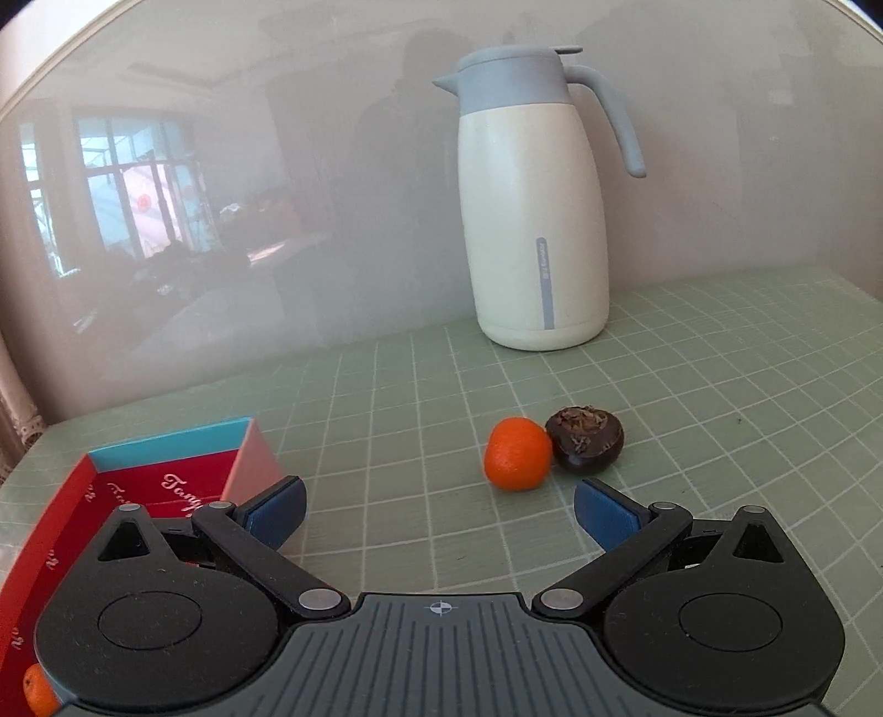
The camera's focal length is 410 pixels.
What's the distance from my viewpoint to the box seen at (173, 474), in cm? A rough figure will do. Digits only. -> 25
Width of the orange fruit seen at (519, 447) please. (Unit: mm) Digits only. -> 35
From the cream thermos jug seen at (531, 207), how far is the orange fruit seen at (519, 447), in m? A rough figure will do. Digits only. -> 0.19
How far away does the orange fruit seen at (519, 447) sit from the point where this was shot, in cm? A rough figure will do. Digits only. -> 21
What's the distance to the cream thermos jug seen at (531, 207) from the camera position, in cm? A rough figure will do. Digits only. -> 29
